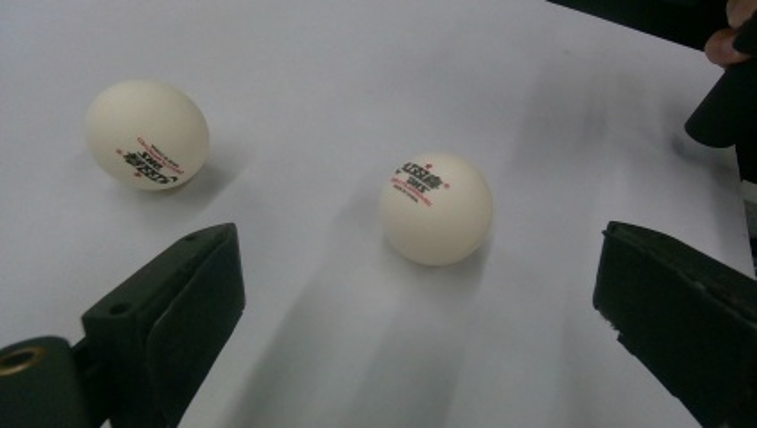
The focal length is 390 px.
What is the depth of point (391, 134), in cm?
19.5
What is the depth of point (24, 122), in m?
0.167
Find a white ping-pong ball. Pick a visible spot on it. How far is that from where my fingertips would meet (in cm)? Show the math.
Where the fingertips would meet: at (411, 239), depth ≈ 11.4 cm
White ping-pong ball: at (149, 138), depth ≈ 12.7 cm
Ahead = object depth - fingertip depth = 12.7 - 11.4 = 1.3 cm
Right of the fingertips ≈ -8.5 cm
Down from the fingertips ≈ -3.3 cm
Distance = √(ahead² + right² + down²) = √(1.3² + (-8.5)² + (-3.3)²) = 9.2 cm
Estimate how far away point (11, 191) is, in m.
0.144
